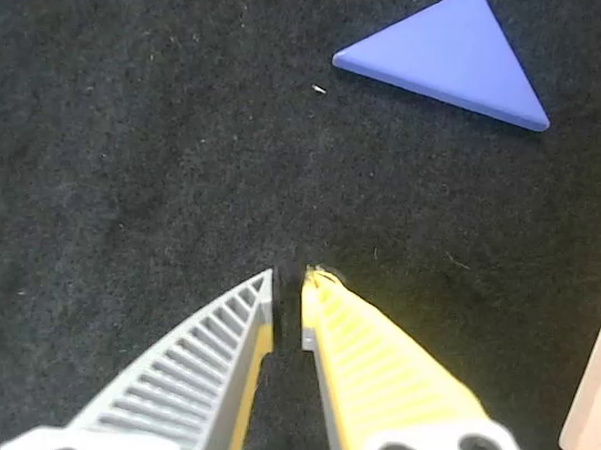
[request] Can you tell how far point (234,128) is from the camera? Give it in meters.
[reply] 0.150
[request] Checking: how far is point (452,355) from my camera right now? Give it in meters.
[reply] 0.150
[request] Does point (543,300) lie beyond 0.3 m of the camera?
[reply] No.
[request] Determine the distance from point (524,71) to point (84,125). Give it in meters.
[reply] 0.133
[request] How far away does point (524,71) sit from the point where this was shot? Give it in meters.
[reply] 0.151
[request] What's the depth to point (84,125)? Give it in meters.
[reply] 0.150
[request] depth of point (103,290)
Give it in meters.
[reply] 0.149
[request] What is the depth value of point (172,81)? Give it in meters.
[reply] 0.151
